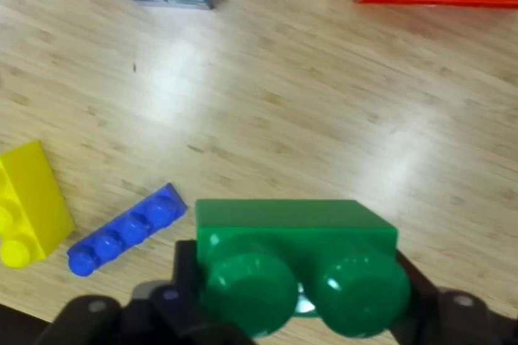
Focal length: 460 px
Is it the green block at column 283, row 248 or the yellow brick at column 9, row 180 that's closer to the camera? It looks like the green block is nearer.
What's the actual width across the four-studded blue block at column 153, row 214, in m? Close to 0.03 meters.
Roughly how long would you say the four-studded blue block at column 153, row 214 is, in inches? 5 inches end to end.
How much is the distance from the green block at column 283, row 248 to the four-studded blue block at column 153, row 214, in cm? It comes to 30 centimeters.
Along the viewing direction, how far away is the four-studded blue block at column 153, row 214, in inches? 17 inches from the camera.
